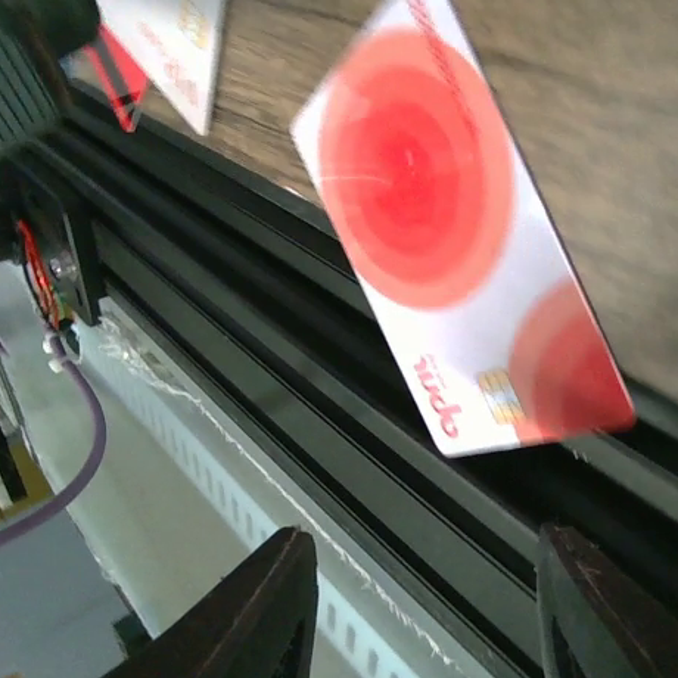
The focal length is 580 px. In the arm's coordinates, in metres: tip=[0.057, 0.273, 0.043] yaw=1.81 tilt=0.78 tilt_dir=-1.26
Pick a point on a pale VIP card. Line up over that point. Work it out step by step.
Pale VIP card: pixel (409, 151)
Going straight down, the gripper lands at: (561, 455)
Offset right in the image ≈ -0.037 m
Offset up in the image ≈ 0.058 m
Image right, in the arm's axes = (cos(yaw), sin(yaw)) = (cos(1.81), sin(1.81)) = (-0.237, 0.972)
Image up, in the arm's axes = (-sin(yaw), cos(yaw)) = (-0.972, -0.237)
Move = offset right · image right + offset up · image up = -0.037 · (-0.237, 0.972) + 0.058 · (-0.972, -0.237) = (-0.048, -0.050) m
Target = tip + move = (0.057, 0.273) + (-0.048, -0.050) = (0.009, 0.223) m
Distance to move = √((-0.048)² + (-0.050)²) = 0.069 m
Lined up before moving (within 0.02 m)? 0.069 ≥ 0.02, so no
